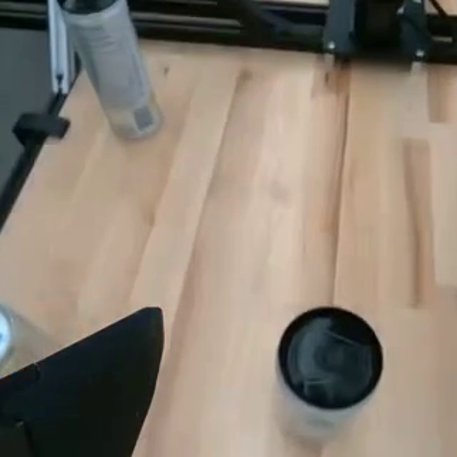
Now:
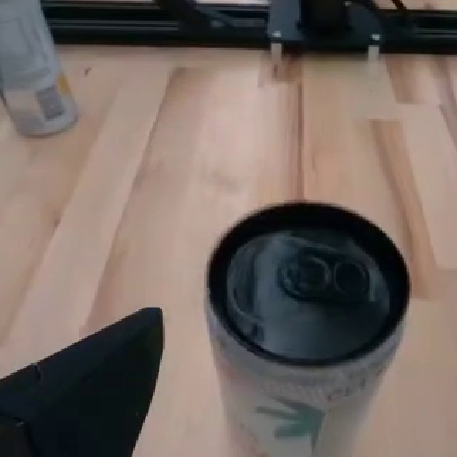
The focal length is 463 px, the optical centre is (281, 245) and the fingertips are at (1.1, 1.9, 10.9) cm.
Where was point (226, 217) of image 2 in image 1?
[278, 225]
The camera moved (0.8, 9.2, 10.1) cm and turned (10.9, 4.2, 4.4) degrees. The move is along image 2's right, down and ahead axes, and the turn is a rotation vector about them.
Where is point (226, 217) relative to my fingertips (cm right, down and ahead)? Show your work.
Same point in image 1: (278, 225)
Lens distortion: small
With the camera's turn undone = (278, 225) rotated by (-10.9, -4.2, -4.4) degrees = (246, 315)
Shift in y = 315 - 217 = 98 px
Pixels from centre = 315 - 245 = 70 px
Depth = (focal length × move down - pixels from centre × move ahead) / shift = (463 × 9.2 - 70 × 10.1) / 98 = (4259.6 - 707) / 98 = 3552.6 / 98 = 36.3 cm
Right of the camera = (x - centre x) × depth / focal length = (226 - 281) × 36.3 / 463 = -4.3 cm
Down from the camera = (y - centre y) × depth / focal length = (217 - 245) × 36.3 / 463 = -2.2 cm
From the fingertips = (right, down, depth) - fingertips = (-4.3, -2.2, 36.3) - (1.1, 1.9, 10.9) = (-5.4, -4.1, 25.4) cm
If I closed now, would that point be between the fingertips? no
